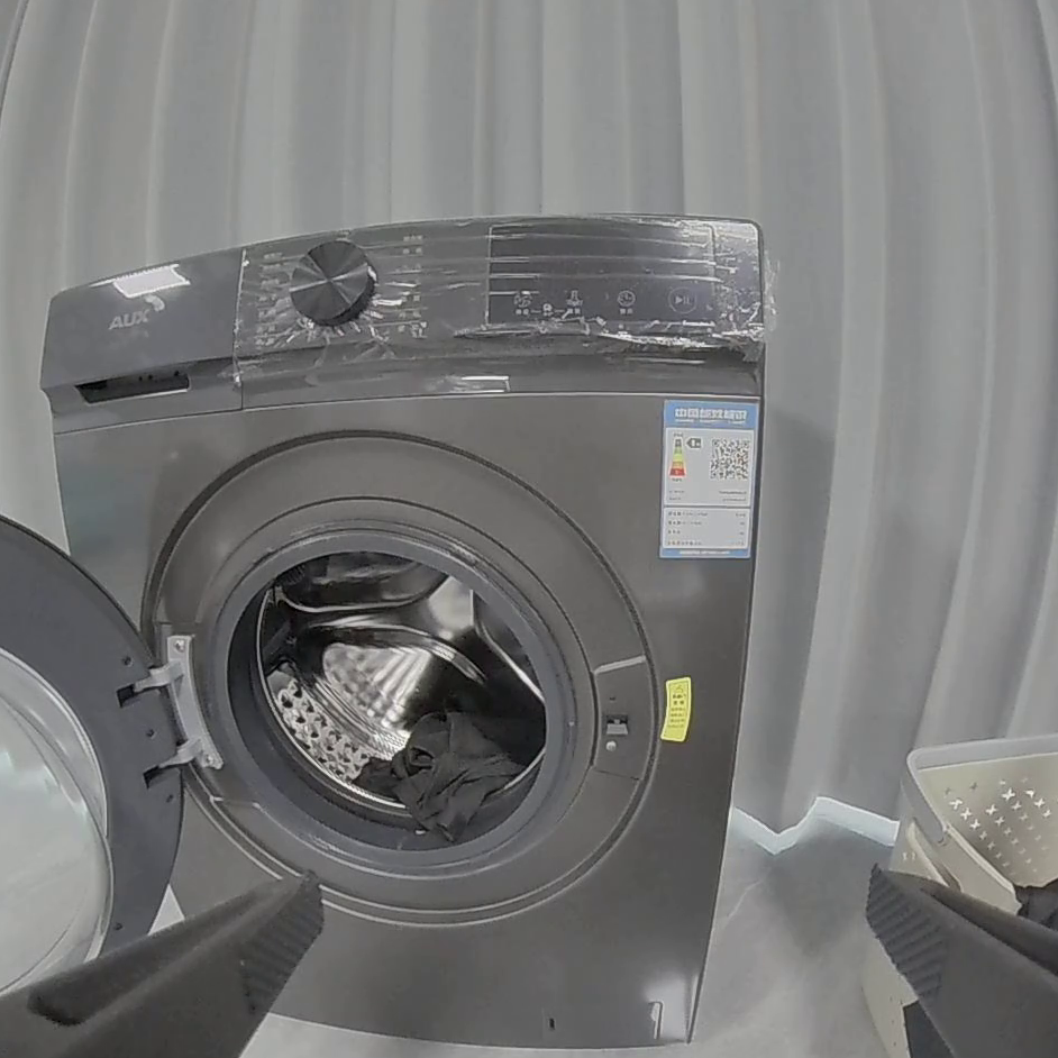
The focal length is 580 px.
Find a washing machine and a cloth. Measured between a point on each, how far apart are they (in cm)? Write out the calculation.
Washing machine: pixel (392, 617), depth ≈ 75.3 cm
Cloth: pixel (452, 766), depth ≈ 56.5 cm
Offset in the image plane ≈ 18.7 cm
Depth offset = 75.3 − 56.5 = 18.8 cm
Distance = √(offset in the image plane² + depth offset²) = √(18.7² + 18.8²) = 26.5 cm
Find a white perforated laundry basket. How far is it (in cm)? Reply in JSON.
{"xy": [999, 814], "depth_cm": 62.2}
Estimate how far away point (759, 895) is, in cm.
84.4
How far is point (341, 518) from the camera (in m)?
0.42
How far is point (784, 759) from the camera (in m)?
0.94
